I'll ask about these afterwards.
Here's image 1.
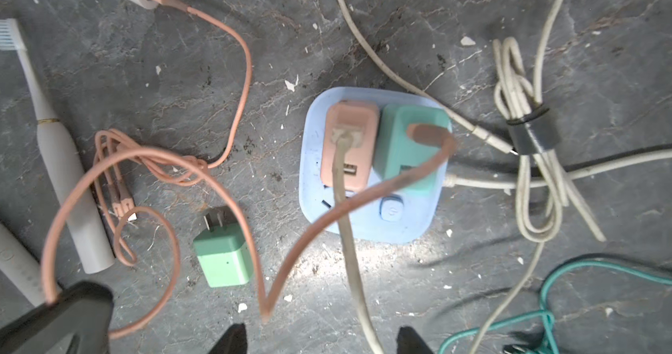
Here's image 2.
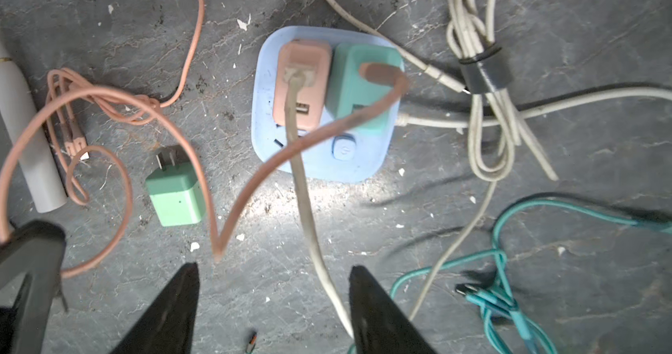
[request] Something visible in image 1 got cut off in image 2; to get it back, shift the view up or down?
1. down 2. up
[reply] 2
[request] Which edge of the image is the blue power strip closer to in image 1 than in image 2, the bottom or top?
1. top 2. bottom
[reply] 2
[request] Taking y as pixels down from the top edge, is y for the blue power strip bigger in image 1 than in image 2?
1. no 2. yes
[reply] 2
